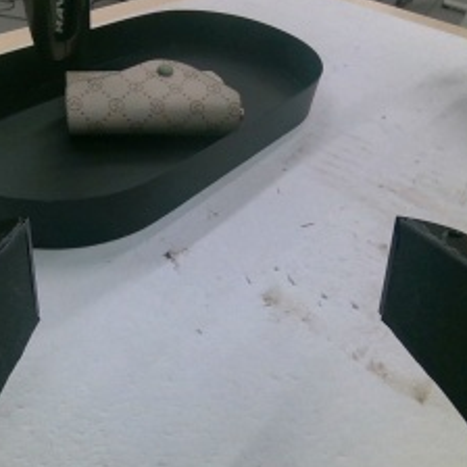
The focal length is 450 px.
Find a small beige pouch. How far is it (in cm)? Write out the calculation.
Location: (161, 96)
Endpoints: (65, 97), (238, 97)
Size in pixels = 238 - 65 = 173 px
Actual size ≈ 10.6 cm
Distance = focal length * actual size / size in pixels = 450 * 10.6 / 173 = 27.6 cm
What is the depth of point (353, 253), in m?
0.233
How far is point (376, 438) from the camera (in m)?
0.164
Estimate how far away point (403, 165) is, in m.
0.297
